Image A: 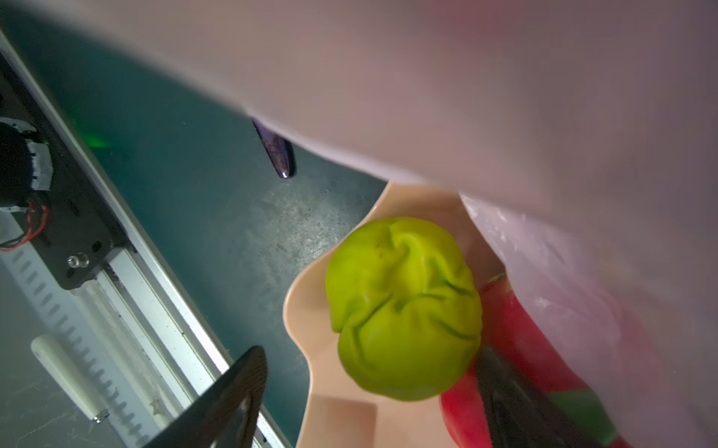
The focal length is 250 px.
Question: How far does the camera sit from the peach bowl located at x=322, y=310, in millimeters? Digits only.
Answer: 130

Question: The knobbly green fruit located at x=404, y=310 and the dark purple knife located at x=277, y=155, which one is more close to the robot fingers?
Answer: knobbly green fruit

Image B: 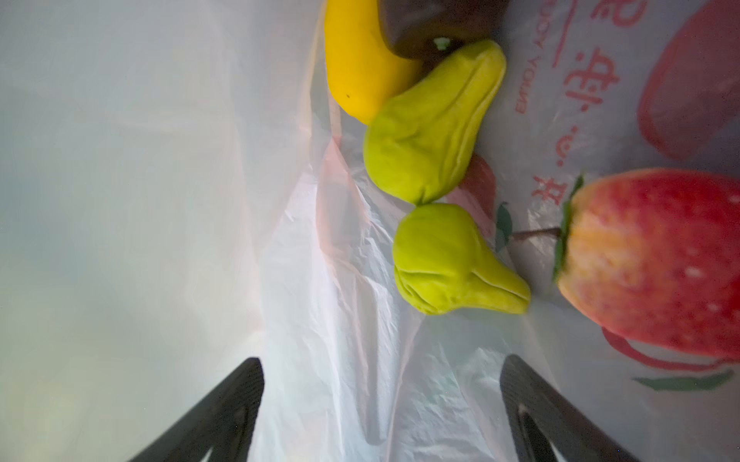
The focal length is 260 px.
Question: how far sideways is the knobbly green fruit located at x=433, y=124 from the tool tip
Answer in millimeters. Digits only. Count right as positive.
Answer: 27

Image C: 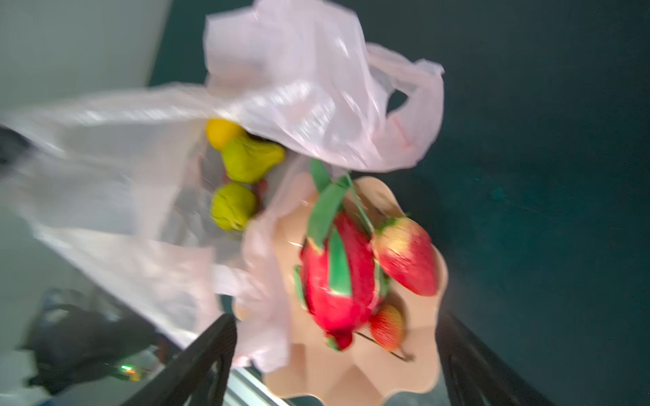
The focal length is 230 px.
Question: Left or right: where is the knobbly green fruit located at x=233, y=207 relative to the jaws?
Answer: left

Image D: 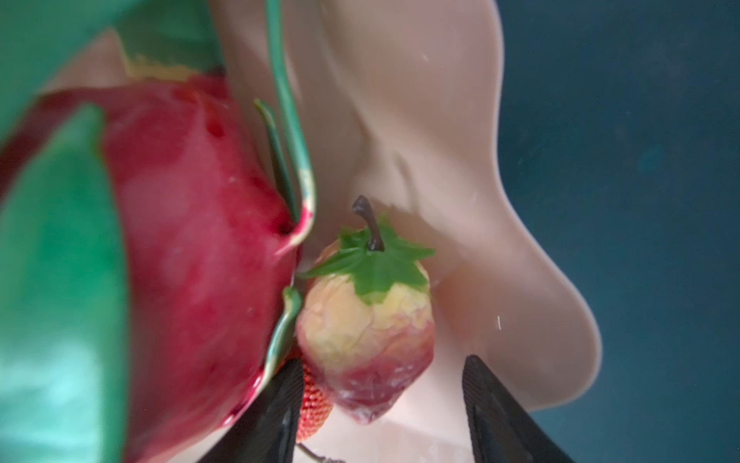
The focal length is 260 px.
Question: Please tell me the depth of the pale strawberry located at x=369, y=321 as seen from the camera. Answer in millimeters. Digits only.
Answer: 82

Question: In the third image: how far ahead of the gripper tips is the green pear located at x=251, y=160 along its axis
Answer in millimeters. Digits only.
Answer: 258

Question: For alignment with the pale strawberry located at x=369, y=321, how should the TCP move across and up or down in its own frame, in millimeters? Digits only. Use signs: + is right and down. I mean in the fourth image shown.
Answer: [-2, -25]

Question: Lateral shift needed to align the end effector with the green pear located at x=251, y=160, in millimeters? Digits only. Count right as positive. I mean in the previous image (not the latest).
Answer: -113

